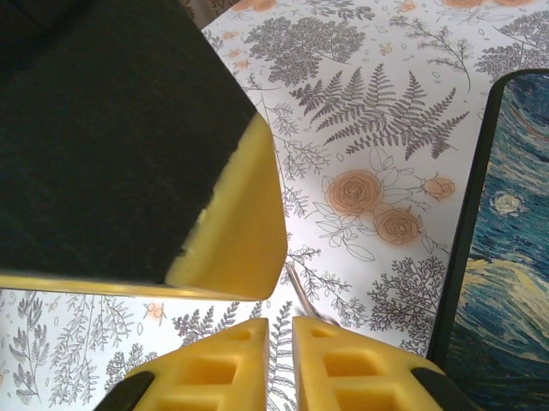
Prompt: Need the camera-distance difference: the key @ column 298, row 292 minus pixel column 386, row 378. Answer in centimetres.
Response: About 16.2 centimeters.

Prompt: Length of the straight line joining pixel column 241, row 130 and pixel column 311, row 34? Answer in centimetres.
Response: About 35.9 centimeters.

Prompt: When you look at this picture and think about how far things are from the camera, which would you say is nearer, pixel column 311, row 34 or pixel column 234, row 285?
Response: Pixel column 234, row 285.

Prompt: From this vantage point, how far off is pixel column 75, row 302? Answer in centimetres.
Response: About 28.5 centimeters.

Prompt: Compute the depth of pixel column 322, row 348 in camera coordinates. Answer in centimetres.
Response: About 7.2 centimeters.

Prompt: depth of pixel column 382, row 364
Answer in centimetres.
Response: About 6.5 centimeters.

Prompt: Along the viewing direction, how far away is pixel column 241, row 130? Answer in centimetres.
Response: About 6.0 centimeters.

